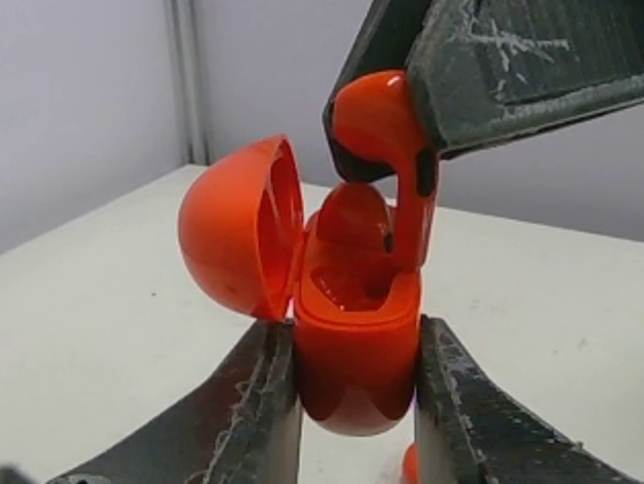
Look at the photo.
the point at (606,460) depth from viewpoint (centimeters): 47.6
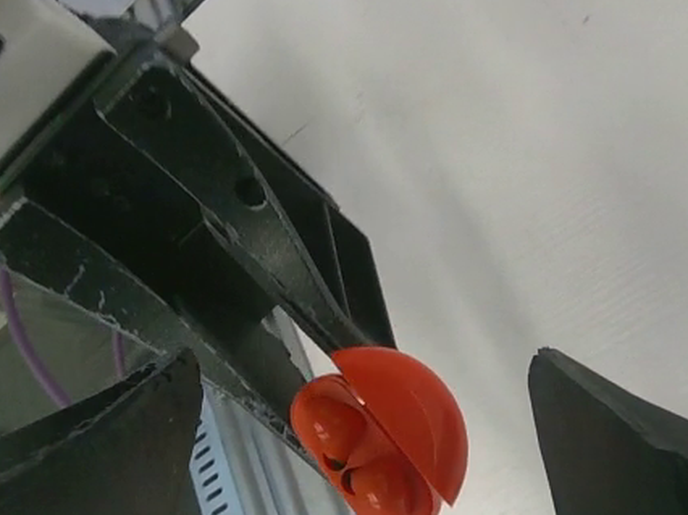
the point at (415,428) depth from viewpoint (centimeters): 14.4
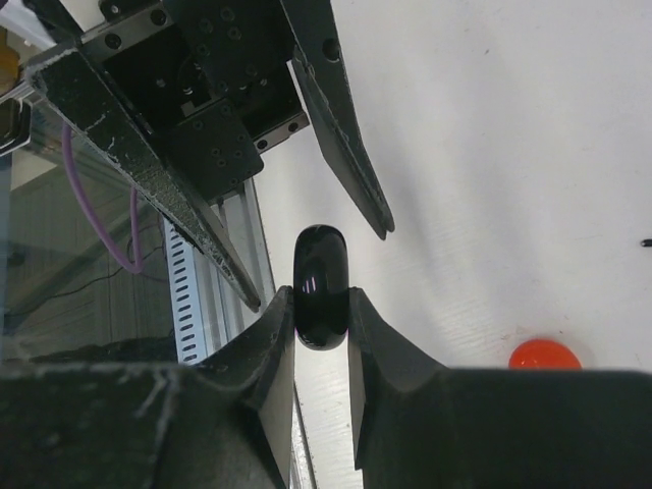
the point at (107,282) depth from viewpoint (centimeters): 50.6
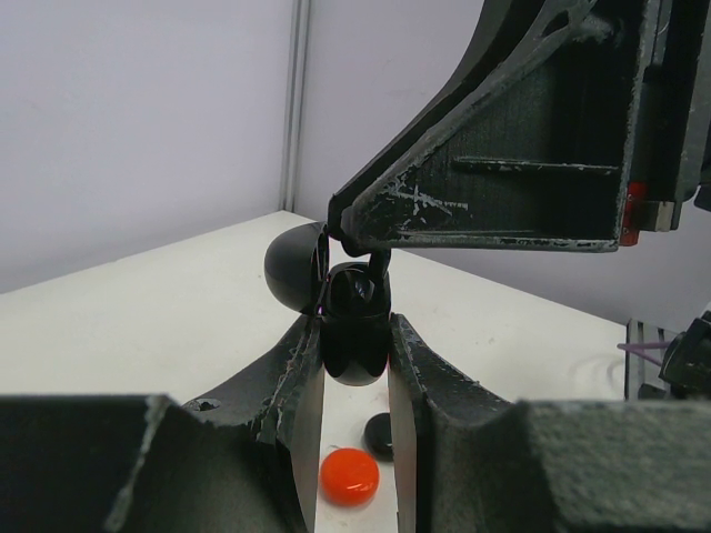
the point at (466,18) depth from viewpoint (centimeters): 72.2
